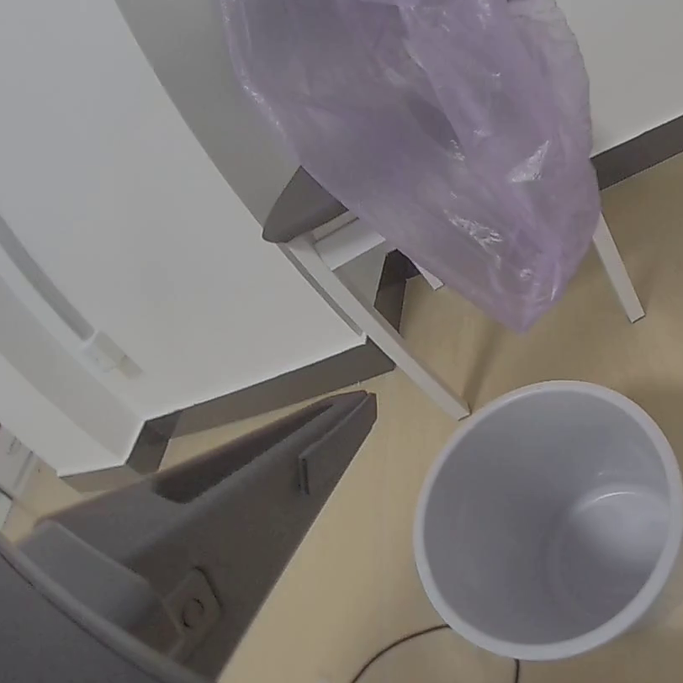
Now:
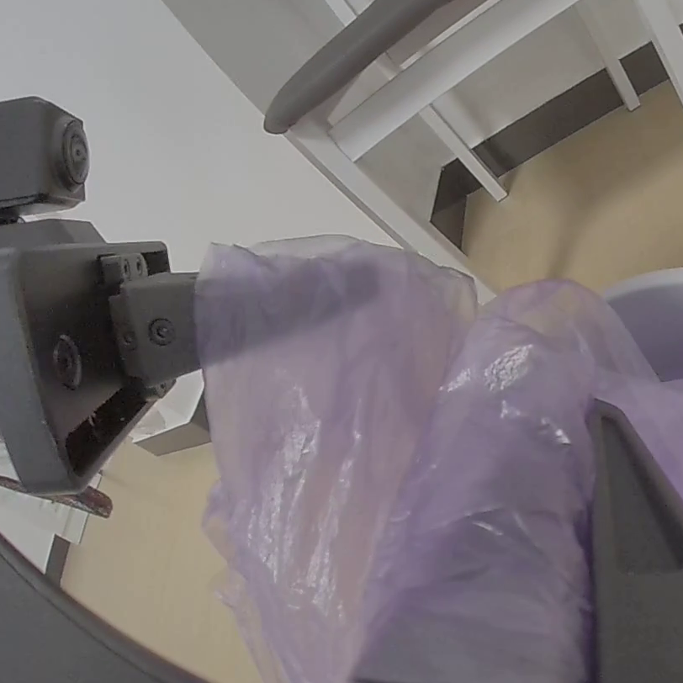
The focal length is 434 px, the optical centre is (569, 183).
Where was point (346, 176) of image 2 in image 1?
[324, 280]
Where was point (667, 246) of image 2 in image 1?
[574, 347]
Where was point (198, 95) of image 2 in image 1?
[185, 178]
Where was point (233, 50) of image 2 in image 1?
[220, 142]
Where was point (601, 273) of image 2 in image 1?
[519, 365]
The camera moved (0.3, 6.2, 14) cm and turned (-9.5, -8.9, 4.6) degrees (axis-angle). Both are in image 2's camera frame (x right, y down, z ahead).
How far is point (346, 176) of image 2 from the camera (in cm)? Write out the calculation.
In image 1: (324, 280)
Lens distortion: too large to triangulate
Depth by eye ~ 39.9 cm
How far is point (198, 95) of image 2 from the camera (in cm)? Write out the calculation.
In image 1: (185, 178)
Lens distortion: too large to triangulate
Depth by eye ~ 48.9 cm
